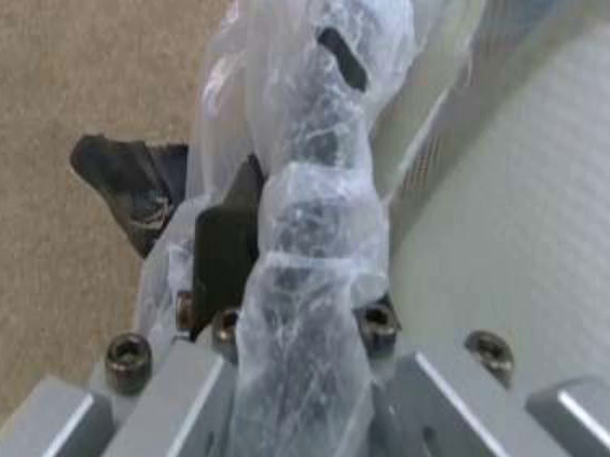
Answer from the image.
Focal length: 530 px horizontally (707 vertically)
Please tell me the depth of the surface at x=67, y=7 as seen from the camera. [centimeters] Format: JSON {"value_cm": 40.9}
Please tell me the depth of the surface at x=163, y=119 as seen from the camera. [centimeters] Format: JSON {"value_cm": 41.7}
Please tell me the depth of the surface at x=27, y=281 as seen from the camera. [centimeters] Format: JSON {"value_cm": 34.2}
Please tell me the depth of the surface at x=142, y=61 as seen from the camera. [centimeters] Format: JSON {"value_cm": 42.4}
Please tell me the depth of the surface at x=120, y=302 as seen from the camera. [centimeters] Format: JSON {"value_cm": 36.5}
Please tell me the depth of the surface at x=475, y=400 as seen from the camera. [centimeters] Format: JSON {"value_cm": 8.7}
